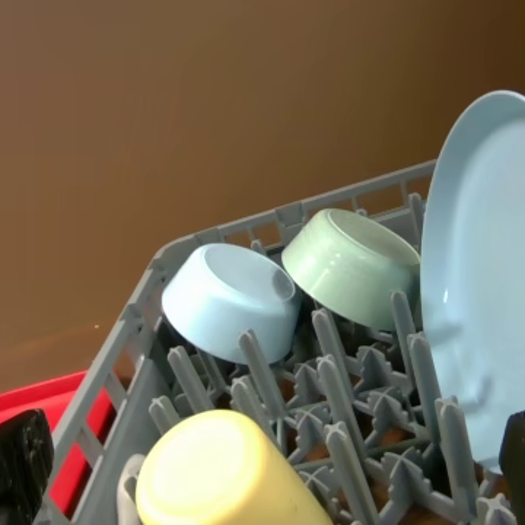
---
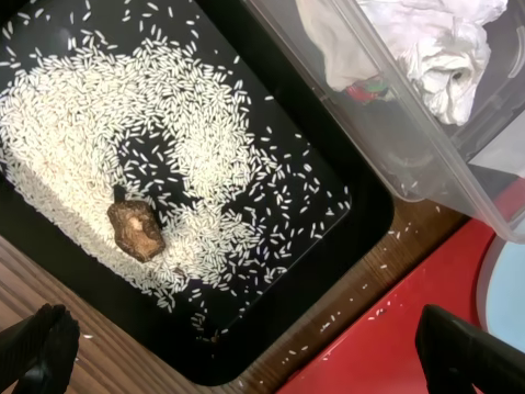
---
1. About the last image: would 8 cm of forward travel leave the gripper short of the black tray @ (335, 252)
yes
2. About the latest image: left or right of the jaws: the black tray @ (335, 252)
Looks like right.
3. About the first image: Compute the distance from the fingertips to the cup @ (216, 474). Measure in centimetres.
10.7 cm away.
